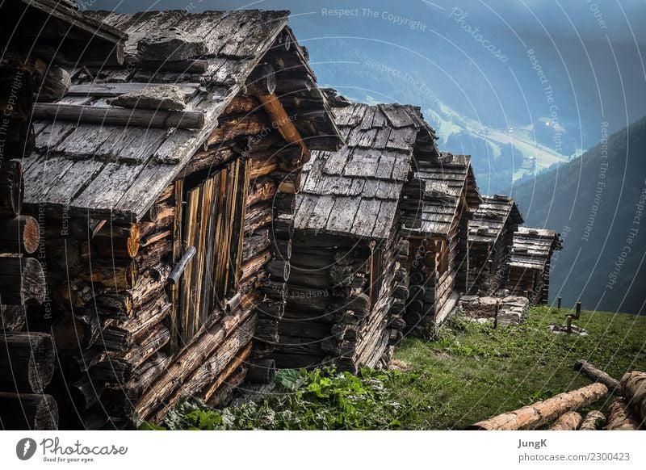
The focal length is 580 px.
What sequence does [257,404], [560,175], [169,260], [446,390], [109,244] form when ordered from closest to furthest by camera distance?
[109,244] → [169,260] → [257,404] → [446,390] → [560,175]

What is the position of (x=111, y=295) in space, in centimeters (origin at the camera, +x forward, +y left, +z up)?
(399, 146, -42)

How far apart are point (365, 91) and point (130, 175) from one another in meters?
74.8

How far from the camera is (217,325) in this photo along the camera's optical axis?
614cm

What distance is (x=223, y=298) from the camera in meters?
6.08

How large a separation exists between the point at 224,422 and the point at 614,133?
43.8 metres

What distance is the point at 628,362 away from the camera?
36.6ft

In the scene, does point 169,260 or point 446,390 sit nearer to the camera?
point 169,260

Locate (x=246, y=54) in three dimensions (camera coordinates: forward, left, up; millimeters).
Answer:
(4750, 627, 1482)

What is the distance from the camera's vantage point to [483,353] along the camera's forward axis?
12.6 metres

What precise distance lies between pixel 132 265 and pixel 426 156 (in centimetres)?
880

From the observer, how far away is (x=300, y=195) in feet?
28.9

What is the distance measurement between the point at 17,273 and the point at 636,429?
5425mm

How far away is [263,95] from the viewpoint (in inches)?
235

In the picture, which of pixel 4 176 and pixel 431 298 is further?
pixel 431 298

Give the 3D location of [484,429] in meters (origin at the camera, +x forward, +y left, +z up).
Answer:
(5.10, -1.43, -1.71)

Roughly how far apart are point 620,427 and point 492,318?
11.0m

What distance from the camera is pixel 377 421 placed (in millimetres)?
6551

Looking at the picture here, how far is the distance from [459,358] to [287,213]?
21.8 feet

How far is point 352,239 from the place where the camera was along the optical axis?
27.7ft

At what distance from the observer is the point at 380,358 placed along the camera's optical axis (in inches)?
442

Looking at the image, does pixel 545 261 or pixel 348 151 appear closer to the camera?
pixel 348 151

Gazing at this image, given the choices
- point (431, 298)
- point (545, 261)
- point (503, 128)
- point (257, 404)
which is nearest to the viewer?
point (257, 404)
